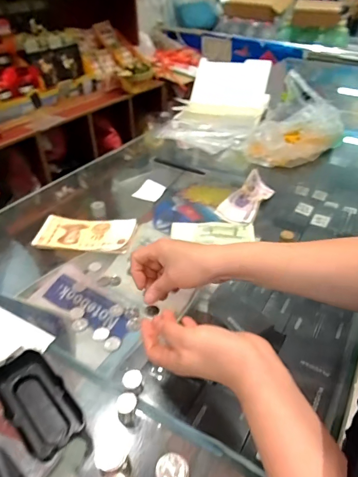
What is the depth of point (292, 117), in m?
0.707
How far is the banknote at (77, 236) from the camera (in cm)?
55.7
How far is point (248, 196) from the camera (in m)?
0.624
